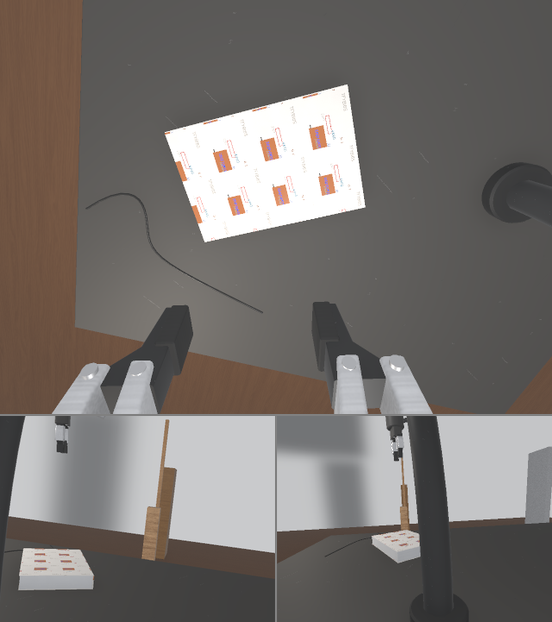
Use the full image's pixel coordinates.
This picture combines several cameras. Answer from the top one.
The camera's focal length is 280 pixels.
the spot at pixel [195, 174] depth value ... 38.6 cm.
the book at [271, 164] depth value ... 37.9 cm.
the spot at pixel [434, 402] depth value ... 57.8 cm.
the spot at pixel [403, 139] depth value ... 39.7 cm.
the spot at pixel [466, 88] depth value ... 37.4 cm.
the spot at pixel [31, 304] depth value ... 137.5 cm.
